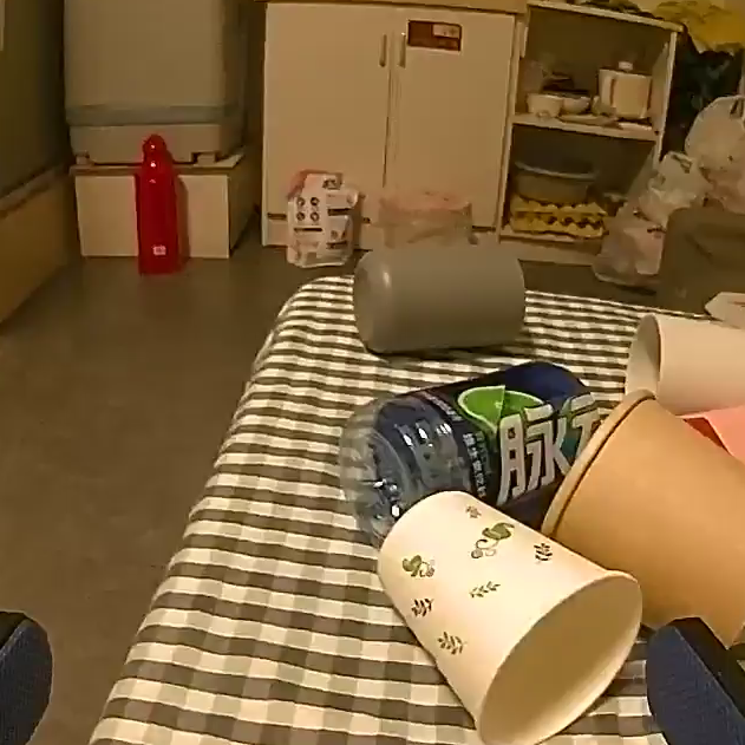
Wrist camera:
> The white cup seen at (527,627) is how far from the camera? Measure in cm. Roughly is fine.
20cm
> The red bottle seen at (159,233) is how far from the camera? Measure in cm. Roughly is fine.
190cm
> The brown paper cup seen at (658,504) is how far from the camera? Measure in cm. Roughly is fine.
24cm
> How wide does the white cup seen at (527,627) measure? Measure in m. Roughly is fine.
0.06m
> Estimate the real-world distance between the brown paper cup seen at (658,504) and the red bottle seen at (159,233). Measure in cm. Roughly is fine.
185cm
